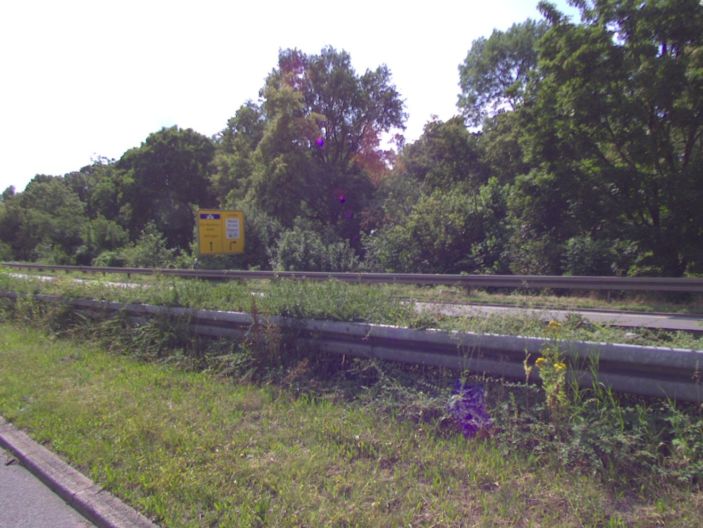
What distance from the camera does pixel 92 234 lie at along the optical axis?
53.3 metres

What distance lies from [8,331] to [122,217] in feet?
244

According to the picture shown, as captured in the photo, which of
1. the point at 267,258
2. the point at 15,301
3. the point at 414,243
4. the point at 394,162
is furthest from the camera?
the point at 394,162

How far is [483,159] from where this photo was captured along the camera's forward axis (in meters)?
41.3

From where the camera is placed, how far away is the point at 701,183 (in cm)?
1425

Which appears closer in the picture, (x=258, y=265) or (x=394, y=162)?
(x=258, y=265)

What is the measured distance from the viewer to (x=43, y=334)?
28.8 feet

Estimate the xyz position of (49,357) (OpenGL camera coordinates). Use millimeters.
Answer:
(-3967, -1192, -7070)

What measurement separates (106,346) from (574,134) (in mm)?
15389

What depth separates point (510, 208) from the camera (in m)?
18.3

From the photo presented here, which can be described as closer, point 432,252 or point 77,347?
point 77,347

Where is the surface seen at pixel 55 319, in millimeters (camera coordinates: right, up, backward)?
(-4970, -904, -9026)

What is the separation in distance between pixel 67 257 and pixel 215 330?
5248cm

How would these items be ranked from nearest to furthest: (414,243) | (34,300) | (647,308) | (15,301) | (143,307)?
1. (143,307)
2. (34,300)
3. (15,301)
4. (647,308)
5. (414,243)

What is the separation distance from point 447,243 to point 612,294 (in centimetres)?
743

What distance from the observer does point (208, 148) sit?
66463 millimetres

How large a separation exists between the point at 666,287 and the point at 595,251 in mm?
2458

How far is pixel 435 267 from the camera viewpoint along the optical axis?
856 inches

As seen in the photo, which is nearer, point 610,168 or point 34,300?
point 34,300

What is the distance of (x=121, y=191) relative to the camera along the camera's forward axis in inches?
2579

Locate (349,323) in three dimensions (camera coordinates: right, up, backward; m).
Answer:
(-0.02, -0.50, -4.66)

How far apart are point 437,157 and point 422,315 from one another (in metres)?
41.2

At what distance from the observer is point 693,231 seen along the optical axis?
1485 cm
